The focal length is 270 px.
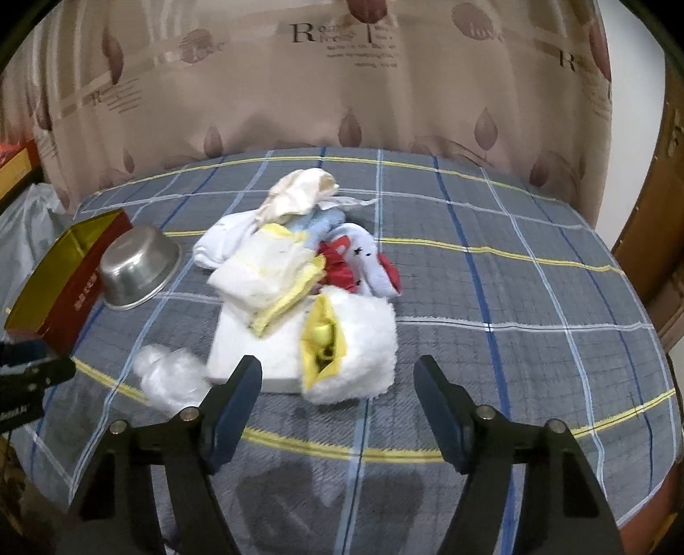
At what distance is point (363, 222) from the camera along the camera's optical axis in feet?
1.061

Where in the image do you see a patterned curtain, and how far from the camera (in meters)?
[341, 81], 0.384 meters

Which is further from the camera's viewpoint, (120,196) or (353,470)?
(120,196)

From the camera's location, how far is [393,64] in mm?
346

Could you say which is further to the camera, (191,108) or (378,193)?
(191,108)

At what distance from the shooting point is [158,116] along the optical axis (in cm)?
41.2

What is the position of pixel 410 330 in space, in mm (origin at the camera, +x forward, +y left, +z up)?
(212, -56, -43)

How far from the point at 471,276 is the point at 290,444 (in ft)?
0.753

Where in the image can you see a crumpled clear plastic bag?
(171, 377)

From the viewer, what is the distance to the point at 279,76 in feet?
1.250

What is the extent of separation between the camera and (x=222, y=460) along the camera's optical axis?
0.204 feet

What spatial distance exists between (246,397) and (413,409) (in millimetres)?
122

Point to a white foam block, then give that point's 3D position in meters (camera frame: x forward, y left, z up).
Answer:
(277, 360), at (0.158, 0.040, -0.052)

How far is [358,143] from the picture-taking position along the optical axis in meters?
0.471

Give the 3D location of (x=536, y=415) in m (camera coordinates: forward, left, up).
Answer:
(0.147, -0.151, -0.105)

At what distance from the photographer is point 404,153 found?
46.6 cm

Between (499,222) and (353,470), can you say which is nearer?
(353,470)

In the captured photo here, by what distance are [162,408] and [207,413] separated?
0.111 meters

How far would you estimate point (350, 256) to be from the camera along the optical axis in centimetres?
22.4

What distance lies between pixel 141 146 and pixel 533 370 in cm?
82.2
